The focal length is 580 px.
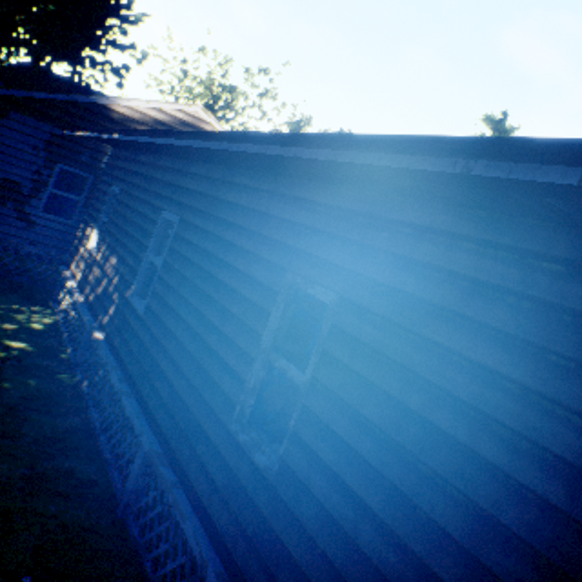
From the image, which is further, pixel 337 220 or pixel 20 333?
pixel 20 333

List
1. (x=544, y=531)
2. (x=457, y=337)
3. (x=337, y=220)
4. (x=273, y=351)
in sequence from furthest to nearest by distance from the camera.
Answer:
(x=273, y=351), (x=337, y=220), (x=457, y=337), (x=544, y=531)

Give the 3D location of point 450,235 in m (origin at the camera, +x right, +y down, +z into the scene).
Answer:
(1.12, -0.39, 3.95)

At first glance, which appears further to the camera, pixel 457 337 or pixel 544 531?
pixel 457 337

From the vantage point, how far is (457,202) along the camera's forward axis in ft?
12.5

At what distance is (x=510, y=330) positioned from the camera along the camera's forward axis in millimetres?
3325

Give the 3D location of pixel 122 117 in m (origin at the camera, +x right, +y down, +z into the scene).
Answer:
(-5.02, -5.34, 17.88)

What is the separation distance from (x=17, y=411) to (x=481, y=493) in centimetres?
829

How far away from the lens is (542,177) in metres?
1.84

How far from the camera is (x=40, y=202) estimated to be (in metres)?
17.6

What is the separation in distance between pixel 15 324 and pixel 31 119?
6.42 meters

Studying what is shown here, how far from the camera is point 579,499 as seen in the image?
2.77 metres

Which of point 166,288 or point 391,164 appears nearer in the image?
point 391,164

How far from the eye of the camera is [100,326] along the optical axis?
1140 cm

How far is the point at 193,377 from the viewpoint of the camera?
7098 millimetres

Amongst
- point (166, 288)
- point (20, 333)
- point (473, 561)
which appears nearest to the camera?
point (473, 561)

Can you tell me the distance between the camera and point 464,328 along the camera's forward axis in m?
3.64

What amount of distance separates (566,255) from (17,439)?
26.7 feet

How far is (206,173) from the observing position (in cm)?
886

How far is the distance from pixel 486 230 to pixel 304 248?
231 centimetres

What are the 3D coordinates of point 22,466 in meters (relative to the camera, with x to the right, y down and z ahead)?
(-3.32, 2.14, 8.31)

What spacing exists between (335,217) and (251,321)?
1538 millimetres

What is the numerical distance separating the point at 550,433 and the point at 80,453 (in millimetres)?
7598
